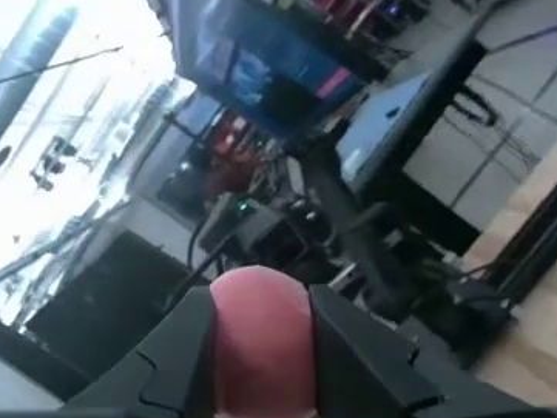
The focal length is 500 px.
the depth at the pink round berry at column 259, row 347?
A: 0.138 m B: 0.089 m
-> B: 0.089 m
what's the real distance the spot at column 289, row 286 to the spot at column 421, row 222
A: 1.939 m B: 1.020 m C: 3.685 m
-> B: 1.020 m
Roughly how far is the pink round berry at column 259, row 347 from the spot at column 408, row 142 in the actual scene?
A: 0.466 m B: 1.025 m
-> B: 1.025 m
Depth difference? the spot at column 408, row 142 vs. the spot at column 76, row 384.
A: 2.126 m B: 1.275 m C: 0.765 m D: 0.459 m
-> D: 0.459 m
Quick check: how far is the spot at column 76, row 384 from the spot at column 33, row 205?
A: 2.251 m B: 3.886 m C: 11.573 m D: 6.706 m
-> B: 3.886 m
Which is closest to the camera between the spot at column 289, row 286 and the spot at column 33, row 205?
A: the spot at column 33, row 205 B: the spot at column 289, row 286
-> B: the spot at column 289, row 286
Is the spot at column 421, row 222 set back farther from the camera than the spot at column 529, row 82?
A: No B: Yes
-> A: No
